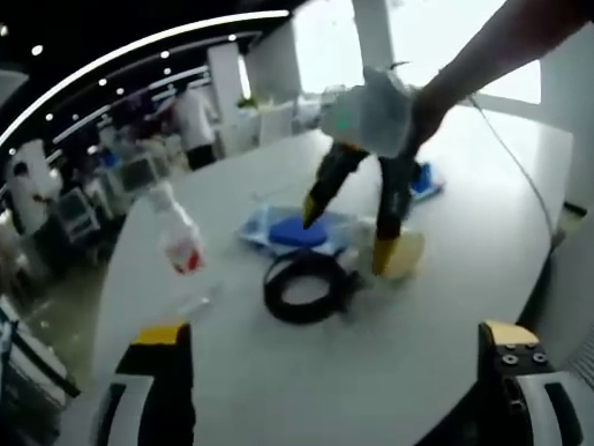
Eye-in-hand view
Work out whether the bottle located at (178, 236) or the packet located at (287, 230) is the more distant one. the packet
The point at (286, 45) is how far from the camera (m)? 3.968 m
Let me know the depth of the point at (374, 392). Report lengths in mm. 179 mm
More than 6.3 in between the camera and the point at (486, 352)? no
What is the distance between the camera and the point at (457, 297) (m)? 0.238 m
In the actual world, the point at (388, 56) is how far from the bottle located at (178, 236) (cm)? 316.8 cm
